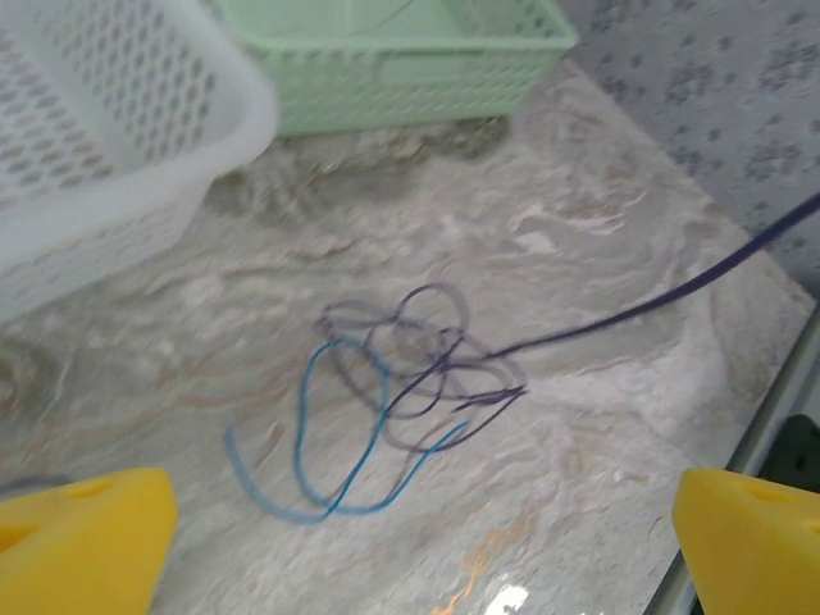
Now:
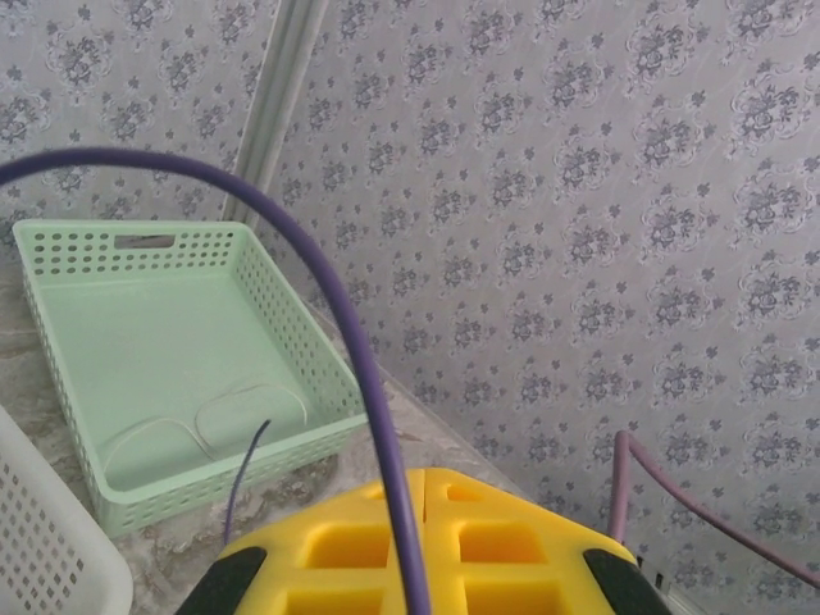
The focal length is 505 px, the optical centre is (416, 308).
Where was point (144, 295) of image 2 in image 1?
out of view
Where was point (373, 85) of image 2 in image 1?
out of view
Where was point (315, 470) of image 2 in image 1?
[483, 129]
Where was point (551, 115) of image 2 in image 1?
out of view
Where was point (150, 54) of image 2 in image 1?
out of view
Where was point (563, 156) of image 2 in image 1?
out of view
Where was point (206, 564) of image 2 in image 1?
[356, 191]
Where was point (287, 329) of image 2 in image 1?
out of view
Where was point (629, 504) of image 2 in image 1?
out of view
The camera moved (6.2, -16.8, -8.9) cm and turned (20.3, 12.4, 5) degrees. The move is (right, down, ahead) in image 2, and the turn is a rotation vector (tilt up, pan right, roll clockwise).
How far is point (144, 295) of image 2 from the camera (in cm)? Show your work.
Match in image 1: out of view, so can't triangulate
Depth ≈ 60.5 cm
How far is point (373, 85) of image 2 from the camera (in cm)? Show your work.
Match in image 1: out of view, so can't triangulate
Depth ≈ 65.1 cm
